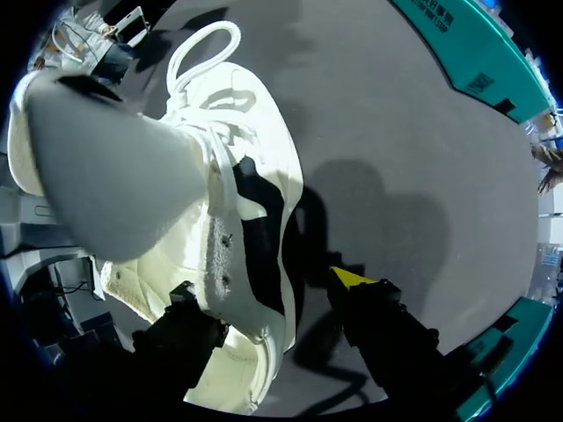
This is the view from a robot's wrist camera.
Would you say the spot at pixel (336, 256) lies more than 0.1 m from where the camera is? Yes.
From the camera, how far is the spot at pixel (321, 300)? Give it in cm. Somewhere near 15.5 cm.
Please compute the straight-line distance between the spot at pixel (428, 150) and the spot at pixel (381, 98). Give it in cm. 7.6 cm
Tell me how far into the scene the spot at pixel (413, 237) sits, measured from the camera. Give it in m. I'd say 0.147 m.
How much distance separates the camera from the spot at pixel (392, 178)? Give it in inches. 6.0 in, roughly.
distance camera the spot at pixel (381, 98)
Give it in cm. 15.9 cm, roughly.
